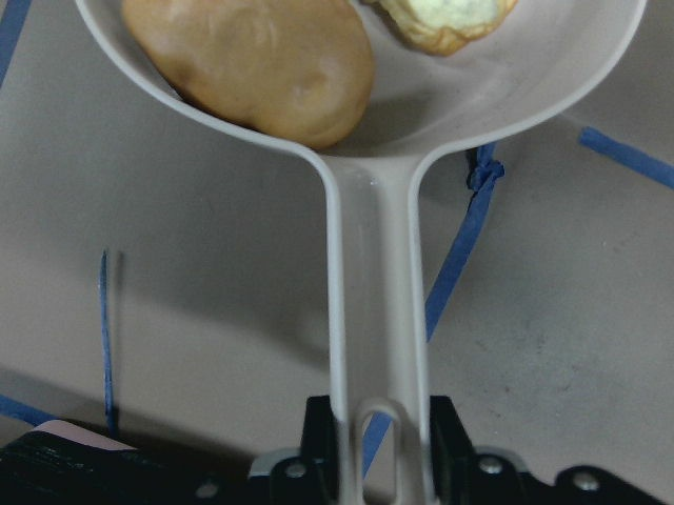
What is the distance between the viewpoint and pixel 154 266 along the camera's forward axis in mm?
242

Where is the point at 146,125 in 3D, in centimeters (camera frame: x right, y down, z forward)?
(-9.3, -6.2, 23.5)

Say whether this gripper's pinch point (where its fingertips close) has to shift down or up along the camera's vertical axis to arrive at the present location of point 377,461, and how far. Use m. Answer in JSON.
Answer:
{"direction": "down", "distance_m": 0.051}

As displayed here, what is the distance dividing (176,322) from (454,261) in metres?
0.14

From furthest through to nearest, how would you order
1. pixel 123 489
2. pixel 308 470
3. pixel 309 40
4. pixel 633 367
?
pixel 633 367, pixel 123 489, pixel 309 40, pixel 308 470

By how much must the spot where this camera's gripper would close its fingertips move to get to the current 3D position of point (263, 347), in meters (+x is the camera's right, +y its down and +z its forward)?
(-0.051, -0.010, 0.088)

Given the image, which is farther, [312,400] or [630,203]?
[630,203]

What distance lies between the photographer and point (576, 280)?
0.25m

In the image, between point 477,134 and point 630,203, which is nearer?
point 477,134

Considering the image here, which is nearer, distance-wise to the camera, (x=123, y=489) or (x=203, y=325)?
(x=123, y=489)

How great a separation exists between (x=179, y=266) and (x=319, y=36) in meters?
0.13

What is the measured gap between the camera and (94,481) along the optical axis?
210 mm

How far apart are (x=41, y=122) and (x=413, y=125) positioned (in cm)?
17.6

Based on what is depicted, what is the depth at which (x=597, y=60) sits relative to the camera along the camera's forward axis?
176 millimetres

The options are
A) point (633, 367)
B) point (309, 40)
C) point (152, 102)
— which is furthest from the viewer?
point (633, 367)

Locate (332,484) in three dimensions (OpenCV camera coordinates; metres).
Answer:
(-0.002, 0.058, 0.122)

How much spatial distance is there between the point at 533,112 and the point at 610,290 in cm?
12.0

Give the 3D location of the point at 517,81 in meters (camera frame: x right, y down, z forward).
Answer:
(0.076, -0.074, 0.210)

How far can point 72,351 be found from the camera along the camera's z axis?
0.807 ft

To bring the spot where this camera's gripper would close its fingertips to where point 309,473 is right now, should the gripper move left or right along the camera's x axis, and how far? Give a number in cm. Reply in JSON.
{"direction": "left", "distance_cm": 1.9}

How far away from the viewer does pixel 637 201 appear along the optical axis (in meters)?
0.24

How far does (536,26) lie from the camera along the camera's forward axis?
8.15 inches

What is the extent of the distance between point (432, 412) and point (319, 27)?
141 millimetres

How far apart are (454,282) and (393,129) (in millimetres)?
83

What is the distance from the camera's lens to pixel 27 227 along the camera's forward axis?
0.783 ft

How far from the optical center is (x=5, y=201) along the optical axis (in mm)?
237

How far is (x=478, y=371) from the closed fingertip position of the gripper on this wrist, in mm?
110
